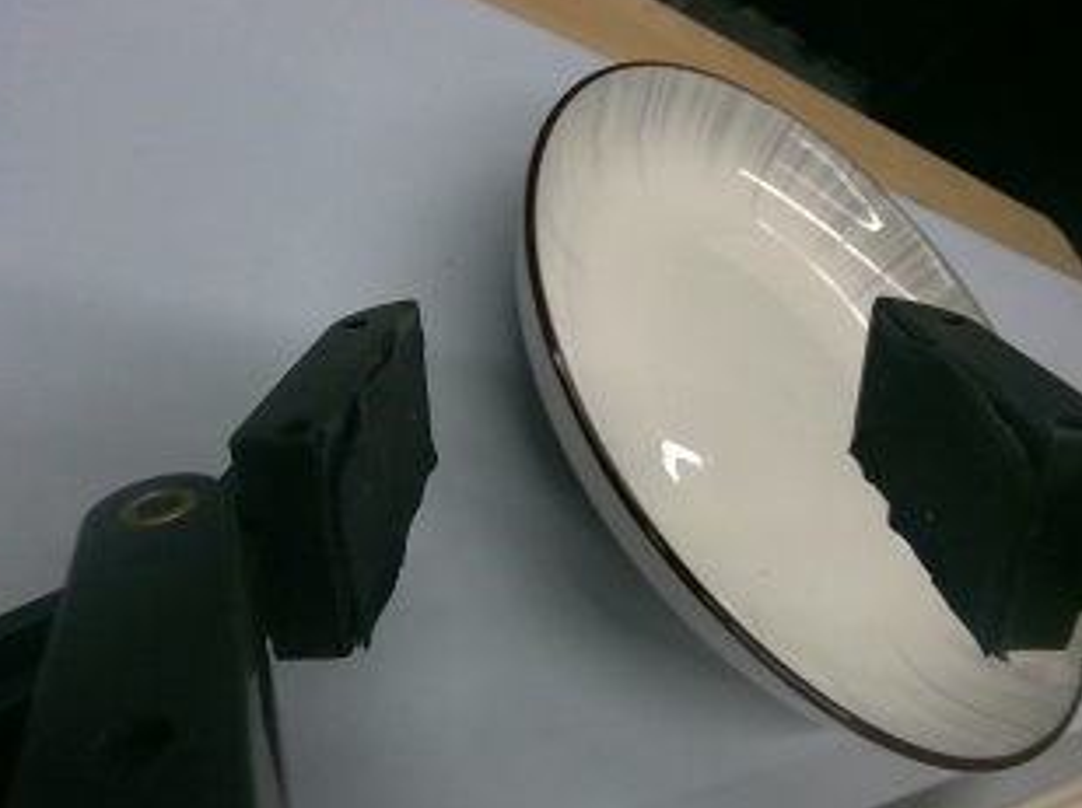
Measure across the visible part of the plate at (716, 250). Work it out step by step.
True span: about 16.3 cm
Opposite edges: (558, 103), (1041, 746)
Span in pixels = sqrt((1041 - 558)^2 + (746 - 103)^2) = 804 px
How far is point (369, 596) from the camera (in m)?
0.079
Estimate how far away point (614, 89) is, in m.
0.182
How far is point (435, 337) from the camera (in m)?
0.156
